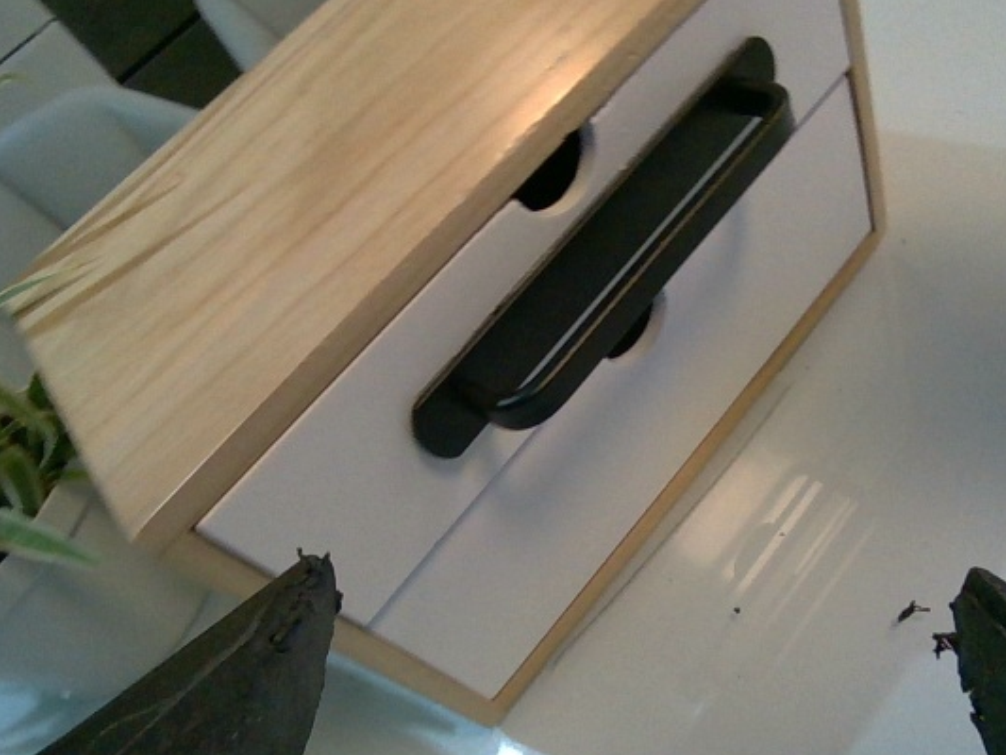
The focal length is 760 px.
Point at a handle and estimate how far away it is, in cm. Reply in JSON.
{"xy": [538, 348], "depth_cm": 24.1}
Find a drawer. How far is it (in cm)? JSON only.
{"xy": [346, 486], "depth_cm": 23.6}
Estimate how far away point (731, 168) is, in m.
0.258
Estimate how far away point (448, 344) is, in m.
0.244
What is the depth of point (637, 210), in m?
0.259
